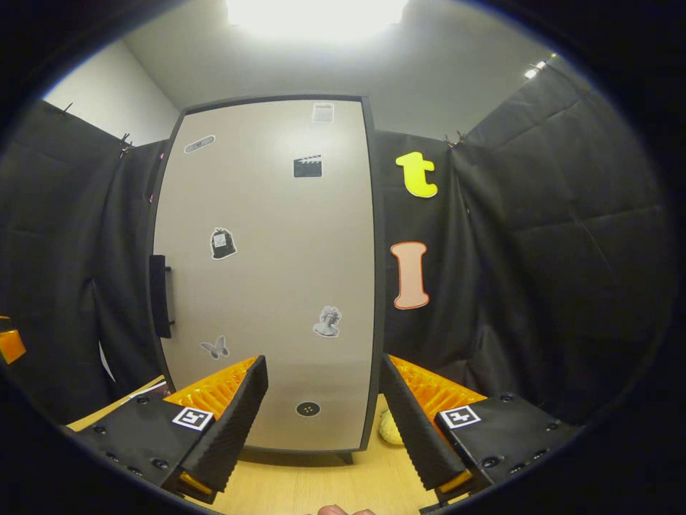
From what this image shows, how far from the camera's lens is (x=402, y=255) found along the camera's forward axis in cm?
104.8

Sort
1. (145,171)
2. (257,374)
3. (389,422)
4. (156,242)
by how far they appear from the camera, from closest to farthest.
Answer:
(257,374), (156,242), (389,422), (145,171)

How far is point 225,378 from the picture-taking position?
101 mm

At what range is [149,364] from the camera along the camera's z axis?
0.631 meters

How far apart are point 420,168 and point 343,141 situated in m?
0.919

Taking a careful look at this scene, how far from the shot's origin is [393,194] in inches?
42.38

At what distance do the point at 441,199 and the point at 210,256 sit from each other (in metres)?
1.004

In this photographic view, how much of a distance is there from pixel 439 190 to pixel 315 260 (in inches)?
36.04

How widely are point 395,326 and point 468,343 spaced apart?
0.360m

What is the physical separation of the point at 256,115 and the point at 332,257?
0.329 meters

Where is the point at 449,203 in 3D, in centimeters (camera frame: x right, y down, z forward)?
(47.6, -27.0, 92.8)

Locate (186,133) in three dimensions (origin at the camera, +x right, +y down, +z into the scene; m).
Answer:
(-0.299, -0.283, 0.313)

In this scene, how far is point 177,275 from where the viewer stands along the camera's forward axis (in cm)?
30.2

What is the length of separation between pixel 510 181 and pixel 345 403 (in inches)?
31.11

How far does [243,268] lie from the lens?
12.38 inches

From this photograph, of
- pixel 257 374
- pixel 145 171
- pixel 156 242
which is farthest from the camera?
pixel 145 171

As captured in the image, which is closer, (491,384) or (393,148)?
(491,384)

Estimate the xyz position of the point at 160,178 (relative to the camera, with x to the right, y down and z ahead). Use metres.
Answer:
(-0.333, -0.173, 0.307)

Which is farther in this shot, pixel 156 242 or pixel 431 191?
pixel 431 191

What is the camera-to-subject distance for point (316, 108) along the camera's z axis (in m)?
0.340

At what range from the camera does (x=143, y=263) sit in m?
0.708

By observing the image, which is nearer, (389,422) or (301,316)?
(301,316)

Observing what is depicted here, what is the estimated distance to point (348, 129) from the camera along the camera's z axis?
1.127 ft
